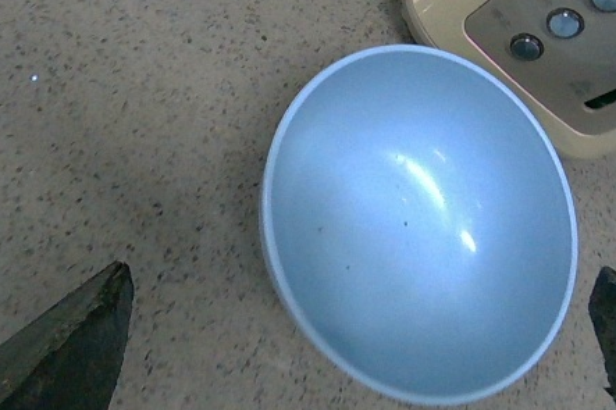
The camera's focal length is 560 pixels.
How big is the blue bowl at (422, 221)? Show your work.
Real span ≈ 13.2 cm
Edge pixels: (419, 46), (419, 403)
Span in pixels = 403 - 46 = 357 px
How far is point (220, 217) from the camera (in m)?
0.23
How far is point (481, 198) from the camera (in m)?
0.26
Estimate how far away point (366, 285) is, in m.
0.24
